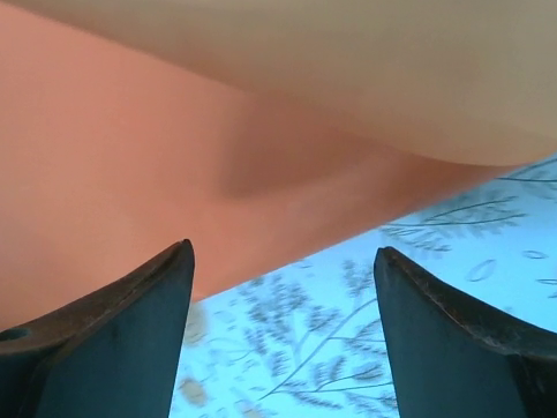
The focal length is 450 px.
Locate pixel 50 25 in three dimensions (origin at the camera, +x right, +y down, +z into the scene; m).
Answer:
(-0.097, -0.078, 0.191)

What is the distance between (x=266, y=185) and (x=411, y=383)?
9.6 cm

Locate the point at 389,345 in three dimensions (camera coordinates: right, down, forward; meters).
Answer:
(0.032, 0.039, 0.131)

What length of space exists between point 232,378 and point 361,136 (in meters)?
0.15

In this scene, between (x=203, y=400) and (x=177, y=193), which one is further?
(x=203, y=400)

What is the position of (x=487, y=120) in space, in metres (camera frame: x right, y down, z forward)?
(0.064, -0.027, 0.137)

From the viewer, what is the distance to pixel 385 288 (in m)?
0.14

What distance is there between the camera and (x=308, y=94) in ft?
0.52

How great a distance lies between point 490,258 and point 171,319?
108mm

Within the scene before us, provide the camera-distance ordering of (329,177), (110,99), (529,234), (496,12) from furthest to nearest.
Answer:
(110,99) > (329,177) > (529,234) > (496,12)

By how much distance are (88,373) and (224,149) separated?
0.389 feet

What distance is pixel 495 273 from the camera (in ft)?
0.51

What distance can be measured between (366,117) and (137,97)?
0.10 meters

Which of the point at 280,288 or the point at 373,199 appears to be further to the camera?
the point at 280,288

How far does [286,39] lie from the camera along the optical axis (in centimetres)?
15.2

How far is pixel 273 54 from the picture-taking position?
6.16 inches

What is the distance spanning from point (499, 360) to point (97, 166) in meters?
0.20

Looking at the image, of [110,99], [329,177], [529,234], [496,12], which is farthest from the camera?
[110,99]

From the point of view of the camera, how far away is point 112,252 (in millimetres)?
234

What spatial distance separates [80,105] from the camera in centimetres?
20.3

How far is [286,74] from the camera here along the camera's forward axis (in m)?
0.16

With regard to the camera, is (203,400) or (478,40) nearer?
(478,40)

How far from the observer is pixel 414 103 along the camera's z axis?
144 millimetres
